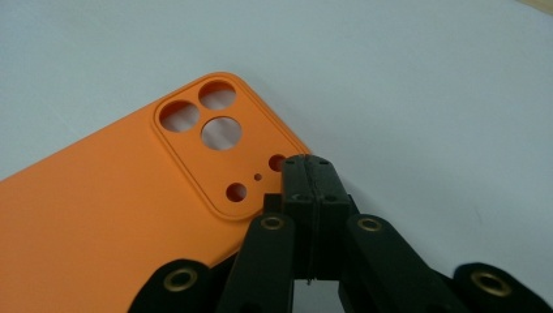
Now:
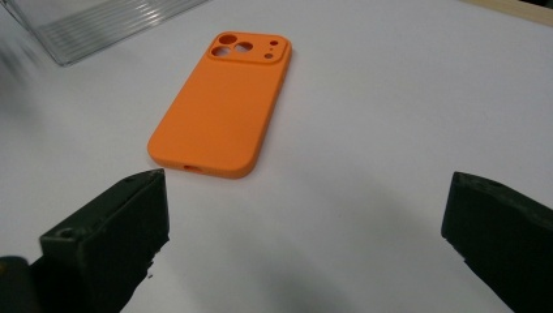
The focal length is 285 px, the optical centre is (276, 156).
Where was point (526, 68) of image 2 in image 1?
[538, 111]
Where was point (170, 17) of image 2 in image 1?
out of view
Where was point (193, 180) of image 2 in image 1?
out of view
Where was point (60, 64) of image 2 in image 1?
out of view
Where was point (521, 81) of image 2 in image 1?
[531, 138]
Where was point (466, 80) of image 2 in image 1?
[448, 136]
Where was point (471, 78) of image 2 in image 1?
[456, 134]
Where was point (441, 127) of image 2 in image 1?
hidden
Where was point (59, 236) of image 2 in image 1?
on the gripper
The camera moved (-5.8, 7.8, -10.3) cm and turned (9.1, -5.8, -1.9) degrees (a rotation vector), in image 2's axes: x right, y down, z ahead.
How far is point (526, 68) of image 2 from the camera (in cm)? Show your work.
In image 1: (538, 111)
Lens distortion: small
Without the rotation = (538, 111) rotated by (-9.1, 5.8, 1.9) degrees = (594, 164)
Disparity in y = 164 - 68 = 96 px
Pixels from centre = 164 - 156 = 8 px
Depth = (focal length × move down - pixels from centre × move ahead) / disparity = (285 × 7.8 - 8 × (-10.3)) / 96 = (2223 - (-82.4)) / 96 = 2305.4 / 96 = 24.0 cm
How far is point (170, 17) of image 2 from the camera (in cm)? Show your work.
In image 1: out of view, so can't triangulate
Estimated depth ≈ 31.8 cm
